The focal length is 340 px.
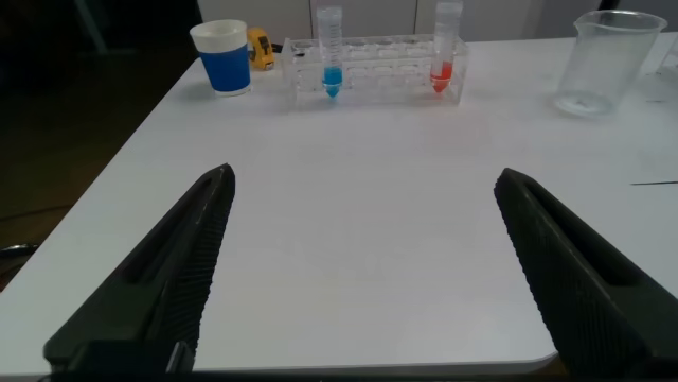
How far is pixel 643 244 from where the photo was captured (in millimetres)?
277

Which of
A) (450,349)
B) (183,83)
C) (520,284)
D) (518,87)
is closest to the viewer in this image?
(450,349)

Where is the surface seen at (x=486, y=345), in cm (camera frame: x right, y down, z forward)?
(10.0, 10.1, 22.2)

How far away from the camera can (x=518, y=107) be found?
0.452m

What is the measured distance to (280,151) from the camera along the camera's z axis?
400mm

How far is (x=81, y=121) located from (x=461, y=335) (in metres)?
2.463

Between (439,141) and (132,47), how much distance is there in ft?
10.957

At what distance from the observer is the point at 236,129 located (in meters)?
0.441

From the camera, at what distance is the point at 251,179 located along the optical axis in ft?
1.189

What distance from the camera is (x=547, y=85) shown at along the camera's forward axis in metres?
0.496

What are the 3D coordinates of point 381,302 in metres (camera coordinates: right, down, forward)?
(0.036, 0.082, 0.249)

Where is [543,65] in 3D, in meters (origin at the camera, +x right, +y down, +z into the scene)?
(0.342, -0.201, 0.549)

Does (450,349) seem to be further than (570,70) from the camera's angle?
No

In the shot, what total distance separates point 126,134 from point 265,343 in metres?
2.042

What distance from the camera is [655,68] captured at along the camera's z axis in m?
0.521

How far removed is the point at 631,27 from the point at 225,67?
0.508m

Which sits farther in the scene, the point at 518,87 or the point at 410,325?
the point at 518,87

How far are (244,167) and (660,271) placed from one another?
379 millimetres

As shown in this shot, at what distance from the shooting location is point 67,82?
8.065 ft

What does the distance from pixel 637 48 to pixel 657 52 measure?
0.287m

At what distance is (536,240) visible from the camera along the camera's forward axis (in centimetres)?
9.2

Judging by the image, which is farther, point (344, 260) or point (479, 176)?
point (479, 176)

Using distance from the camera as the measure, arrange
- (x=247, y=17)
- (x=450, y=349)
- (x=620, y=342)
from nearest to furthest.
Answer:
(x=620, y=342)
(x=450, y=349)
(x=247, y=17)
